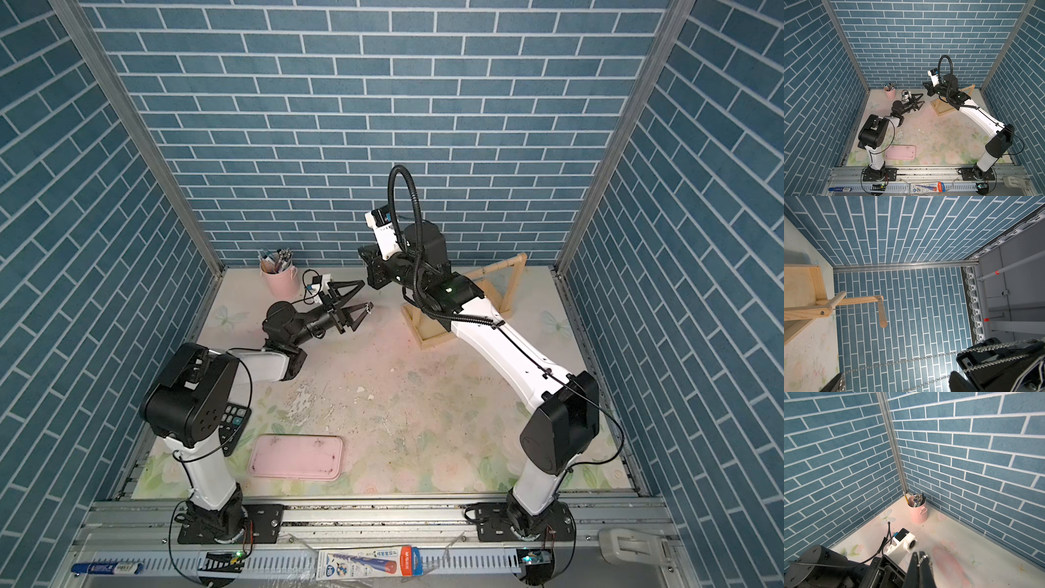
distance gripper fingertips→the stand at (786, 312)?
[A] 20.0cm [B] 9.4cm

A

